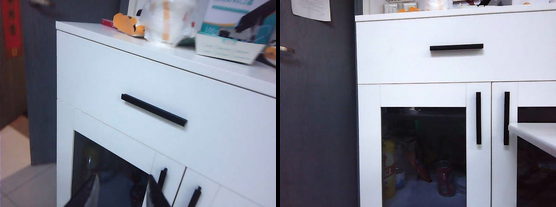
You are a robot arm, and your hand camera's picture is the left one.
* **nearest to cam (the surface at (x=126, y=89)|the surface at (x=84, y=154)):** surface at (x=126, y=89)
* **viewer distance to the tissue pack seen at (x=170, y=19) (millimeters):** 403
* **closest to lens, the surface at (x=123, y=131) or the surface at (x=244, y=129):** surface at (x=244, y=129)
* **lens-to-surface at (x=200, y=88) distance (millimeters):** 348
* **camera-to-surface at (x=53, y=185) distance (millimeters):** 1378
